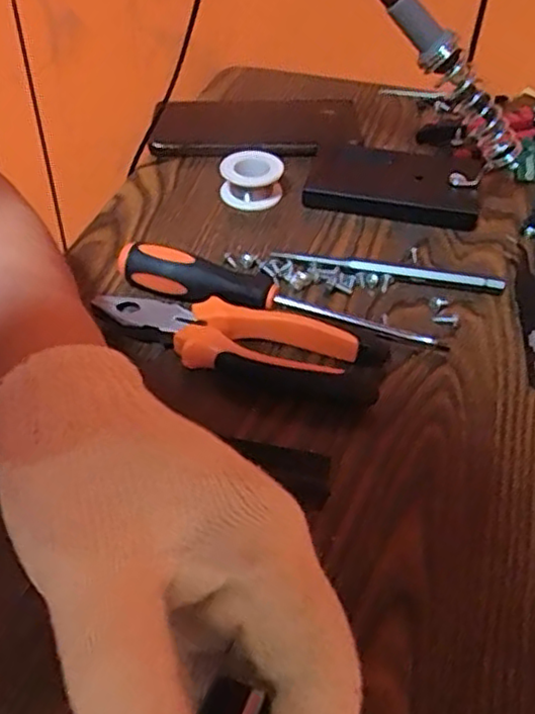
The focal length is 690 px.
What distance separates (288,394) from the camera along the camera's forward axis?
0.354 metres

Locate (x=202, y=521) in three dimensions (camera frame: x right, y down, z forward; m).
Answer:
(-0.018, 0.046, 0.191)

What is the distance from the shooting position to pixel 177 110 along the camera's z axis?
1.771 ft

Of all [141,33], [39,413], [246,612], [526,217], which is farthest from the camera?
[141,33]

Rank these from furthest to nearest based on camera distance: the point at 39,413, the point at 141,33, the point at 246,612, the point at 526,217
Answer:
1. the point at 141,33
2. the point at 526,217
3. the point at 39,413
4. the point at 246,612

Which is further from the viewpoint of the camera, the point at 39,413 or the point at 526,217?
the point at 526,217

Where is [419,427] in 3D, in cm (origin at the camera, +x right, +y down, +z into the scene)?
(7.4, 3.4, 34.3)

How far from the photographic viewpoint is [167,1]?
599 mm

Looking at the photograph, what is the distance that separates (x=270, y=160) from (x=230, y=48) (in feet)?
0.656

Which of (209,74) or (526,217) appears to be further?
(209,74)

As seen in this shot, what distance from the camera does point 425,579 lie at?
0.942 feet

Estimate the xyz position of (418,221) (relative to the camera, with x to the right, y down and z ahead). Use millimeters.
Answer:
(99, -89, 460)

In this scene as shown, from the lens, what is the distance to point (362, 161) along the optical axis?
507 millimetres

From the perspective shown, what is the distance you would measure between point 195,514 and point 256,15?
0.497m

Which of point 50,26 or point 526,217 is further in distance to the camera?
point 50,26

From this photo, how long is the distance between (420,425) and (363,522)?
0.064 m

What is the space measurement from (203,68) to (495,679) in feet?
1.871

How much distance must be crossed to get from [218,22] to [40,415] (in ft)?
1.576

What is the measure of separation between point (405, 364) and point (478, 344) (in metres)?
0.045

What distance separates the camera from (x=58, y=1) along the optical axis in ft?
2.189

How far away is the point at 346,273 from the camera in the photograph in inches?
16.39

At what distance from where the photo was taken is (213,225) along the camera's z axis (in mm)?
471

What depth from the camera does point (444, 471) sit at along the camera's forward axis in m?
0.324
